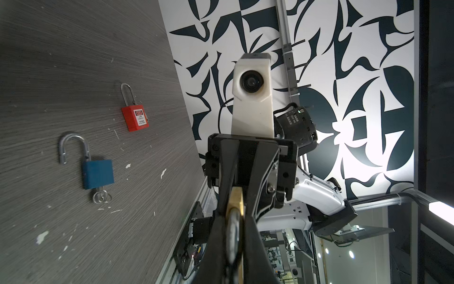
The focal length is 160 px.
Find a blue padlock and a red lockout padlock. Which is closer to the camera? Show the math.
Blue padlock: at (97, 170), depth ≈ 22.0 cm
Red lockout padlock: at (136, 118), depth ≈ 31.0 cm
Compare the depths: 22.0 < 31.0
Closer to the camera: blue padlock
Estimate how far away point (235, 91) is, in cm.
14.4
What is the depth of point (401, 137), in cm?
68.8
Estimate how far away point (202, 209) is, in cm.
57.0
